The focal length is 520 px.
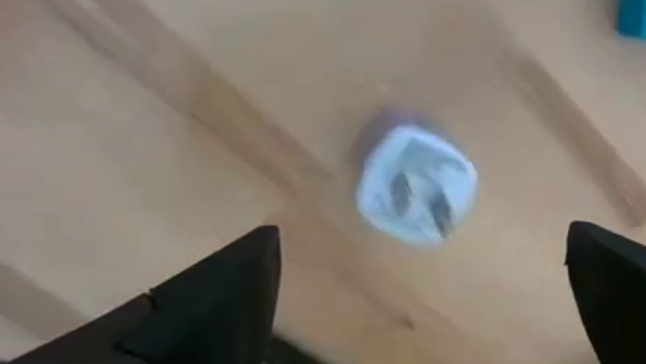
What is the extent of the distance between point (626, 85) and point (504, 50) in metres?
0.047

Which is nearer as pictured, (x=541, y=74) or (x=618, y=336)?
(x=618, y=336)

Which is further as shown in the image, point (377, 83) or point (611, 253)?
point (377, 83)

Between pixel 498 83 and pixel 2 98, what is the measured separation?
16.1 cm

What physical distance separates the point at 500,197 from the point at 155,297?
14.0cm

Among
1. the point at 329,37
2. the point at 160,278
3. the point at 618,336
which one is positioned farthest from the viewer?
the point at 160,278

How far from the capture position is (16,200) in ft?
0.620

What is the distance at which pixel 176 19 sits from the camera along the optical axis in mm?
167

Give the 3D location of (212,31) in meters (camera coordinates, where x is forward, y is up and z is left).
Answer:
(0.168, 0.048, 0.034)

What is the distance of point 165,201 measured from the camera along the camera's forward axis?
0.618 feet

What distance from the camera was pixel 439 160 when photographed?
14.7 centimetres

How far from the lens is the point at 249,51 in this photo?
0.556 feet

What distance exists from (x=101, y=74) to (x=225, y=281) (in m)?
0.118

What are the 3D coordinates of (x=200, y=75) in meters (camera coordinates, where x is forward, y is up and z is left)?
(0.173, 0.034, 0.039)

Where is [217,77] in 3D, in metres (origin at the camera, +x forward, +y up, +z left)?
(0.173, 0.034, 0.033)

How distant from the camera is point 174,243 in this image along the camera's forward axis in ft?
0.636

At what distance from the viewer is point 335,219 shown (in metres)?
0.189

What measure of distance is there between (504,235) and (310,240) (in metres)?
0.073

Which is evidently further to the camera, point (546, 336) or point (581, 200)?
point (546, 336)

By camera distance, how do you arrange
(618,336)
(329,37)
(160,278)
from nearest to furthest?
(618,336)
(329,37)
(160,278)

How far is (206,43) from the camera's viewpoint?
16.9cm

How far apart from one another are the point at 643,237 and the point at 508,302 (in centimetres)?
5.9

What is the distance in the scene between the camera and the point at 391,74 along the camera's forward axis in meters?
0.171
